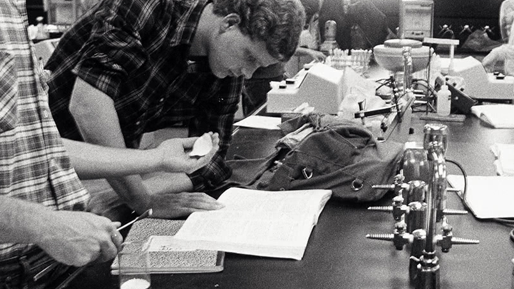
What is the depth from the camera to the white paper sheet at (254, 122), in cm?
282.4
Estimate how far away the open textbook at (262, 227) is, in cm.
143.9
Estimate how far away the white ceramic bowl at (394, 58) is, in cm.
318.9
